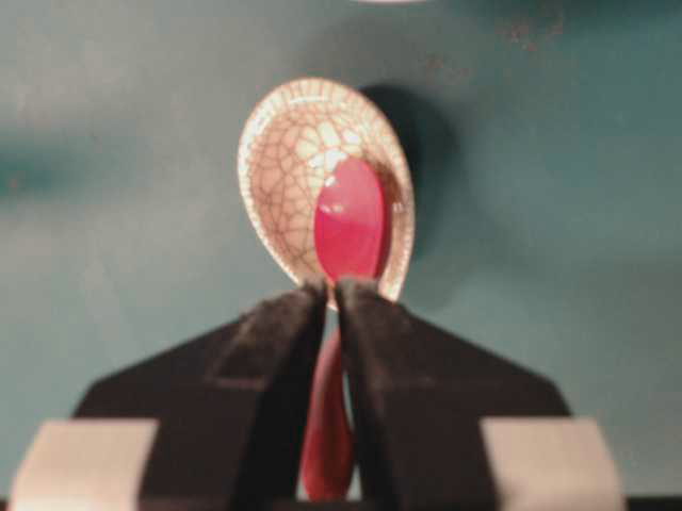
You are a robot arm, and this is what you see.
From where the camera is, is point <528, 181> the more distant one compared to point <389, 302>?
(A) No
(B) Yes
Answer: B
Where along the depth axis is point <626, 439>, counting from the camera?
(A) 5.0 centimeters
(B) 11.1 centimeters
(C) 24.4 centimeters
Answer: C
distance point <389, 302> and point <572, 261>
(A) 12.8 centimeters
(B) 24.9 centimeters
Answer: A
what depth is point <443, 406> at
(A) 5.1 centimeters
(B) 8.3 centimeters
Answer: B
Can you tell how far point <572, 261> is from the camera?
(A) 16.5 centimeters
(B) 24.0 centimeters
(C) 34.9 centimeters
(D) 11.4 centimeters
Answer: B
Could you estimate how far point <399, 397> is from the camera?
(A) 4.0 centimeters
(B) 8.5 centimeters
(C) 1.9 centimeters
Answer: B
